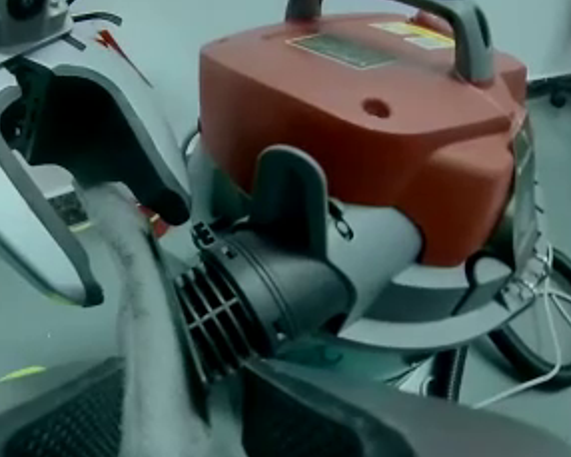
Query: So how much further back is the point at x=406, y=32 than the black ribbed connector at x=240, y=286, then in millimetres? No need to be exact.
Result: 90
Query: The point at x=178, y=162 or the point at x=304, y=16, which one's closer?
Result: point at x=178, y=162
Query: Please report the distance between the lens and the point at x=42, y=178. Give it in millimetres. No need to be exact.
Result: 501
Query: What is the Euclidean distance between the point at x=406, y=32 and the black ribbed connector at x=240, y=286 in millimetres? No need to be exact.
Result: 218
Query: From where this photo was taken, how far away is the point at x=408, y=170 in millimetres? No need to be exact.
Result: 126
